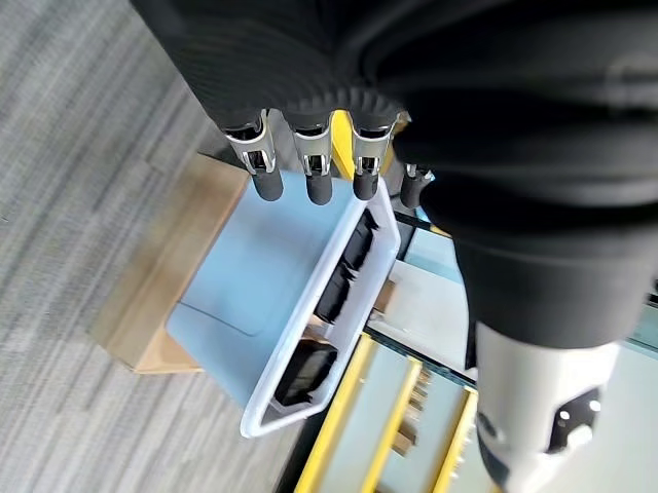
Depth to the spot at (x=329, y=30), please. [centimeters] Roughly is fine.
6 centimeters
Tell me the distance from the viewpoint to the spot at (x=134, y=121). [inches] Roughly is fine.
22 inches
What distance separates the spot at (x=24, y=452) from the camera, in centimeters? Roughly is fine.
58 centimeters
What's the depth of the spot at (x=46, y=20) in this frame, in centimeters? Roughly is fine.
43 centimeters
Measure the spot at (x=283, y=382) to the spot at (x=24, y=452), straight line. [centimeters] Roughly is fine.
51 centimeters
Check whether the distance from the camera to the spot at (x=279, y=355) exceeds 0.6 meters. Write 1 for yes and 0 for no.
0
